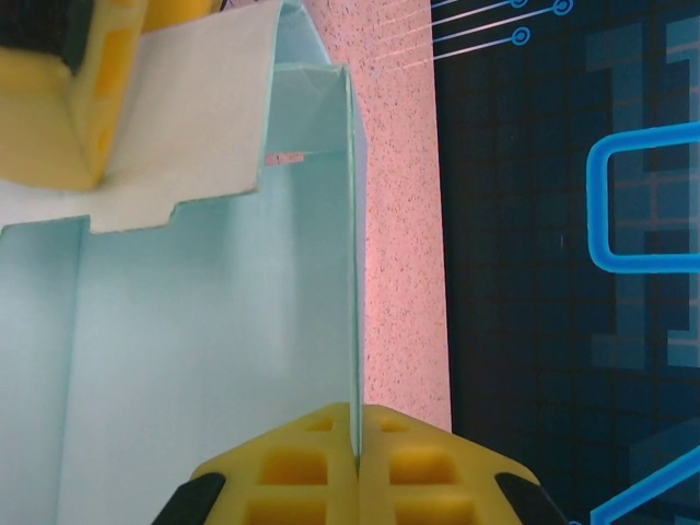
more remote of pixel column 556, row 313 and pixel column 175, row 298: pixel column 556, row 313
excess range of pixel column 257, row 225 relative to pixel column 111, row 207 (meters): 0.057
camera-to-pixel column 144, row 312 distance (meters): 0.136
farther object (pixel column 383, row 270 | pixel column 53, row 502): pixel column 383, row 270
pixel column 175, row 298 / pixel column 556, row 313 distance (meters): 0.413
